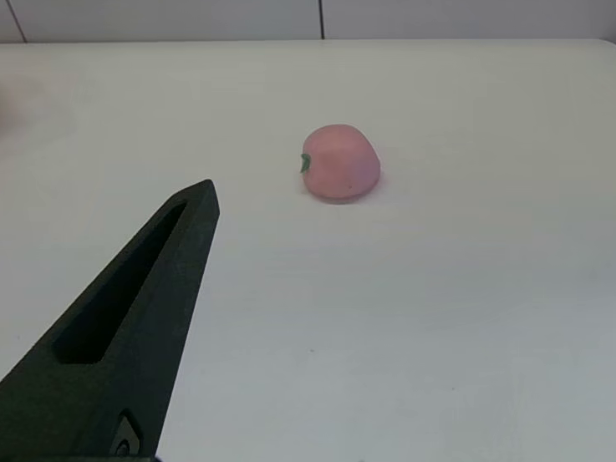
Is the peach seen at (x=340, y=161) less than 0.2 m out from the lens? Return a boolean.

false

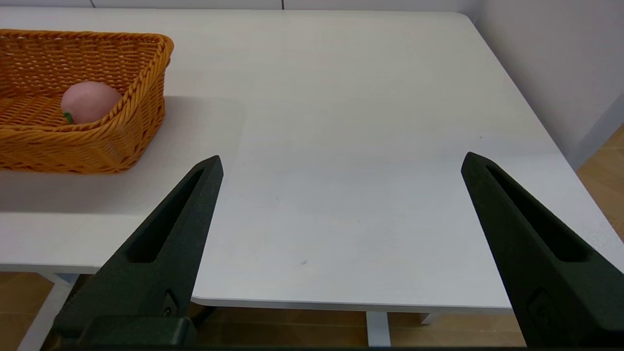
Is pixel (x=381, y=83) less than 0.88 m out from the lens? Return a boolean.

true

